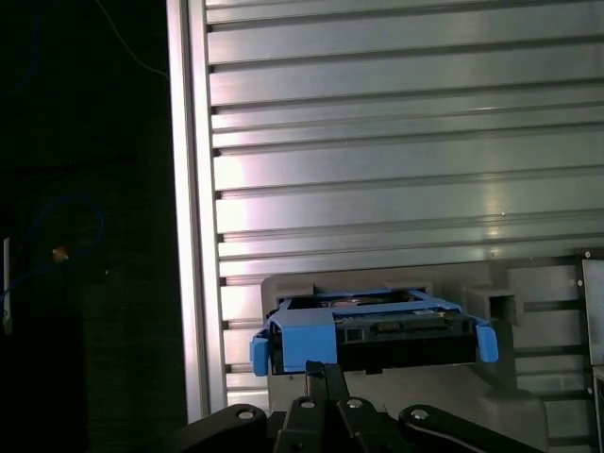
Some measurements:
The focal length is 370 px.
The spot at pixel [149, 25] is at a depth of 119.8 cm.
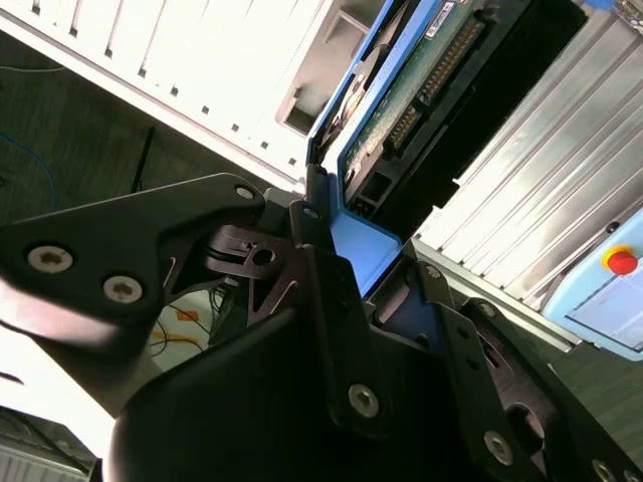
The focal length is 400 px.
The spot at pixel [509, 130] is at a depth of 46.5 cm.
